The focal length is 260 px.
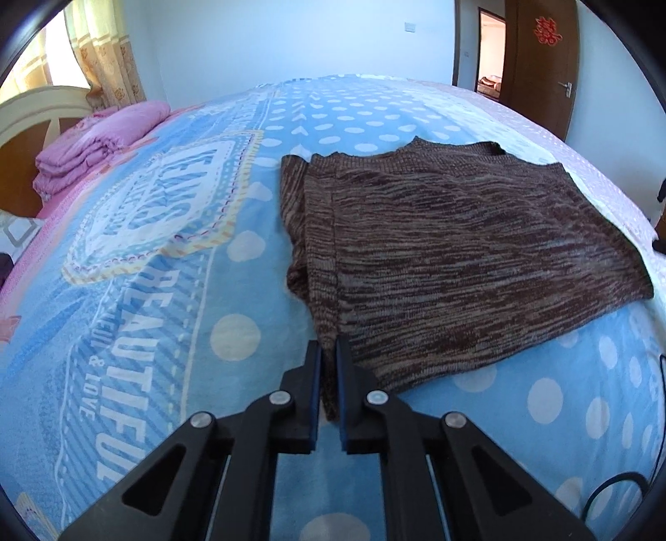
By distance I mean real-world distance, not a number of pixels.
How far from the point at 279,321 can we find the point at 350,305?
4.2 cm

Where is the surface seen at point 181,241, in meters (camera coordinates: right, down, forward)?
(-0.125, -0.037, 0.195)

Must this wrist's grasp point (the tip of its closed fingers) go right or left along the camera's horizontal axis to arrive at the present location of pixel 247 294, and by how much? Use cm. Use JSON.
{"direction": "left", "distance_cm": 4.9}

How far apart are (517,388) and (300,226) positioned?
7.13 inches

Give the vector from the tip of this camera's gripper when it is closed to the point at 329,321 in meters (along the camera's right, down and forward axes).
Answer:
(0.002, -0.015, 0.006)

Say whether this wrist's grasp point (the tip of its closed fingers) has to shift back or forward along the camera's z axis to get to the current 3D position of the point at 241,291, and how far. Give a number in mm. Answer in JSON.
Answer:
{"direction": "forward", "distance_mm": 28}

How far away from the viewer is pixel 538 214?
0.597 ft

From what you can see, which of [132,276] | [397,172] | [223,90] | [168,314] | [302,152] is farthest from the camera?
[223,90]

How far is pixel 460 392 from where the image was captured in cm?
11.0

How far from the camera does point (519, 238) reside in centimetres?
16.6

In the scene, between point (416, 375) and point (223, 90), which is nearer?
point (416, 375)

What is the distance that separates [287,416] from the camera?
7.2 cm

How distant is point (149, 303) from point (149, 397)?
7.3 cm

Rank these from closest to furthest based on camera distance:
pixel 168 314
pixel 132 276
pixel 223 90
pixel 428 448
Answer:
1. pixel 428 448
2. pixel 168 314
3. pixel 132 276
4. pixel 223 90

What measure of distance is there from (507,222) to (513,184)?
0.292ft

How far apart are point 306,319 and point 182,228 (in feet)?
0.51

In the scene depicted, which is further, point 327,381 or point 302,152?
point 302,152

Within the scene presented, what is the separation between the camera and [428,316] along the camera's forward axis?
0.14 metres

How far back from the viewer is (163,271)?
17.4 cm

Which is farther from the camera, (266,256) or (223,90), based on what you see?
(223,90)

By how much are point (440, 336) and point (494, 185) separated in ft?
0.63

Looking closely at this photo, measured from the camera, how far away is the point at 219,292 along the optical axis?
0.519ft

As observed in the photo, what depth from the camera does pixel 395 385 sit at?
0.11 m

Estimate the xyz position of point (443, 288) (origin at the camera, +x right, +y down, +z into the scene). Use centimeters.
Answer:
(7.4, 0.3, 14.8)

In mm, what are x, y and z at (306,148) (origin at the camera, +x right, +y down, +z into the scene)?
(-25, -179, 302)

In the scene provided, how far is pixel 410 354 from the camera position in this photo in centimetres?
12.5

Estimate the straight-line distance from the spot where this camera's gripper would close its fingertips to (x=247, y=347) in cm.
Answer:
4.3
